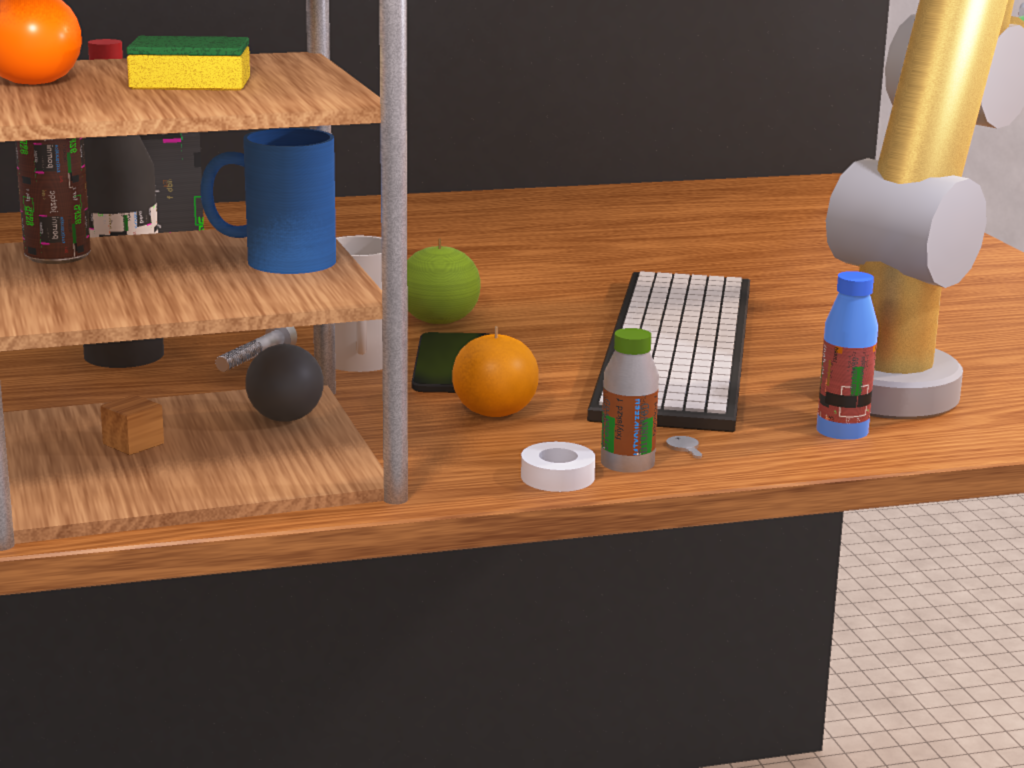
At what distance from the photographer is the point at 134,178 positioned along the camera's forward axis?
1610 millimetres

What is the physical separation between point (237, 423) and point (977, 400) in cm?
67.5

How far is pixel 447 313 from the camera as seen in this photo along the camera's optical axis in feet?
5.819

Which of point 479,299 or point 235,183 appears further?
point 235,183

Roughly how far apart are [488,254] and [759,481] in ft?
2.299

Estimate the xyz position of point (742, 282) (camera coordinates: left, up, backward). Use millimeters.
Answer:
(-251, 111, -1915)

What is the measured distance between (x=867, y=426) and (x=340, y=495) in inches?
18.68

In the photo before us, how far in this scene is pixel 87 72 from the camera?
1.391 meters

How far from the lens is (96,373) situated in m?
1.648

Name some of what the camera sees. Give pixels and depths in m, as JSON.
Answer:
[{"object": "bottle", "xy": [630, 404], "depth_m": 1.425}, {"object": "can", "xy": [53, 199], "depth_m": 1.395}]

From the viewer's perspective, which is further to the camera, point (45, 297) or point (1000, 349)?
point (1000, 349)

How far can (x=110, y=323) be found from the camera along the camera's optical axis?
1277 millimetres

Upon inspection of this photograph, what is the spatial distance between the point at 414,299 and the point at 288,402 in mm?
323

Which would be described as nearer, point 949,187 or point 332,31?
point 949,187

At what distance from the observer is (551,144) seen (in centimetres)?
235.1

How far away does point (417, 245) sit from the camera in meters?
2.085

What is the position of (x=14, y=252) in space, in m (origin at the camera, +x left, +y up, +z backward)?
(0.410, 0.108, -1.447)

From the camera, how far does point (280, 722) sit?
8.332 ft
